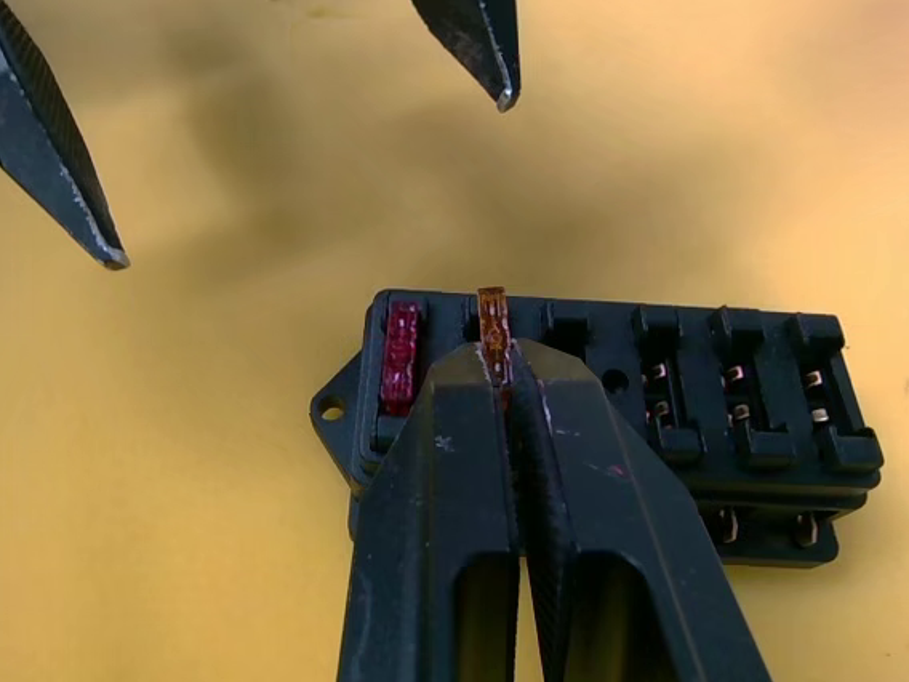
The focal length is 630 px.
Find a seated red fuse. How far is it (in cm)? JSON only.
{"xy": [402, 356], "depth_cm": 11.6}
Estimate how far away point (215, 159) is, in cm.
17.0
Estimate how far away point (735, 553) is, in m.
0.12
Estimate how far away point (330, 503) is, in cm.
12.5
